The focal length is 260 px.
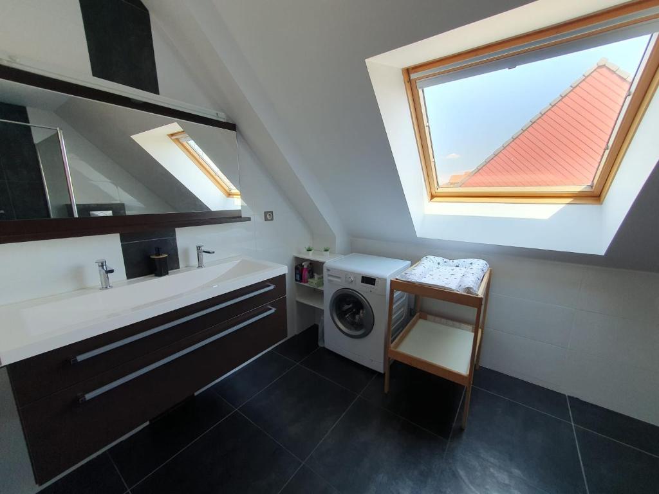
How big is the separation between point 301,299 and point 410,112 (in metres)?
1.80

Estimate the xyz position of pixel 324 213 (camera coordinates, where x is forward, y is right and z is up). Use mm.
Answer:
(2275, -42, 291)

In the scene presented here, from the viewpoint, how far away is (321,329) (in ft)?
8.16

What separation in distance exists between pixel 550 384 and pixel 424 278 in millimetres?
1308

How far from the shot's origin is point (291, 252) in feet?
7.98

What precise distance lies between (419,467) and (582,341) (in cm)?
138

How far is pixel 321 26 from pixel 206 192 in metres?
1.15

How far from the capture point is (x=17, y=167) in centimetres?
108

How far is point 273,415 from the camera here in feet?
5.61

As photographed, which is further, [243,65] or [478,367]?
[478,367]

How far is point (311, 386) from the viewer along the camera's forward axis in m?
1.96

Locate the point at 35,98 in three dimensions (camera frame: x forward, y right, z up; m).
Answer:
(1.11, -1.24, 0.62)

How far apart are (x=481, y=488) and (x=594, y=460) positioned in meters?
0.72

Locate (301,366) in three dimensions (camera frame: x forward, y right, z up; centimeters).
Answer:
(218, -23, -98)

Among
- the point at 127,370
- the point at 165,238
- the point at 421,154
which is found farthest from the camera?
the point at 421,154

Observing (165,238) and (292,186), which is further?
(292,186)

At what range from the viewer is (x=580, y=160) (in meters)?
1.56

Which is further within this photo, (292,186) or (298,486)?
(292,186)

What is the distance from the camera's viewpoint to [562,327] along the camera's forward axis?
1.81 metres

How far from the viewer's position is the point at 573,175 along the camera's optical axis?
64.0 inches

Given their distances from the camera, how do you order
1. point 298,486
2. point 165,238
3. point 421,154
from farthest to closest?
point 421,154, point 165,238, point 298,486

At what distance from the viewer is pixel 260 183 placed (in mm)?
2074

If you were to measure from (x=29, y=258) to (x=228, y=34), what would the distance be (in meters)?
1.41
